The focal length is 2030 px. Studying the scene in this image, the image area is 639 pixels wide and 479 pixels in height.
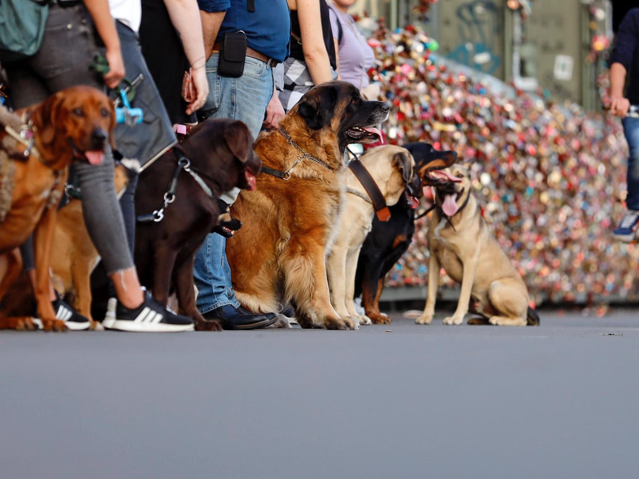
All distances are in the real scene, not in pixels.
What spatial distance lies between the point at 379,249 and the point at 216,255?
383 centimetres

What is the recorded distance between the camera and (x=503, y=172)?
20.2m

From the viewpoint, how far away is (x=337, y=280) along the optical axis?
458 inches

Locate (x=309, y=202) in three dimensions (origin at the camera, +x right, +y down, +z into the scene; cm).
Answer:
(-5, -20, 1086)

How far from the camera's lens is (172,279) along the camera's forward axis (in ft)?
29.8

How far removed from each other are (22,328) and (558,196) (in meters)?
15.1

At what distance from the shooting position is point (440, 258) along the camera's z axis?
14861 millimetres

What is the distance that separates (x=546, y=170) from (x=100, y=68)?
47.8 feet

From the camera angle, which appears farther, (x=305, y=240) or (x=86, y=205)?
(x=305, y=240)

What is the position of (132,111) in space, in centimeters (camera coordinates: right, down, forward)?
(-73, -50, 788)

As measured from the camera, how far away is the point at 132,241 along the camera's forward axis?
8.08m

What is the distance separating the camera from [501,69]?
28432 mm

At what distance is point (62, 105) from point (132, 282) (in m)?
0.91

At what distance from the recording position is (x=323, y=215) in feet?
35.5

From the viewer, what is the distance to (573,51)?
101 feet

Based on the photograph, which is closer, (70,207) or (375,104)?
(70,207)

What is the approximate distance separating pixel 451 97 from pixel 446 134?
361 millimetres

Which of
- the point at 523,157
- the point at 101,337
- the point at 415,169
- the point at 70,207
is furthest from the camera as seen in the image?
the point at 523,157

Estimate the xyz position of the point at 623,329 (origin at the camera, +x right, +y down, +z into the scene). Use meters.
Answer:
(1.82, 0.54, 12.15)

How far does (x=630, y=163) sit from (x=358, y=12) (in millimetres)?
7476

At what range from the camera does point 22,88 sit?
7.77 m

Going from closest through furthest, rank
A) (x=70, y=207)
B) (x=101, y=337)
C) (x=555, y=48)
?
1. (x=101, y=337)
2. (x=70, y=207)
3. (x=555, y=48)

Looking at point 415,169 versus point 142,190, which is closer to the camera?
point 142,190
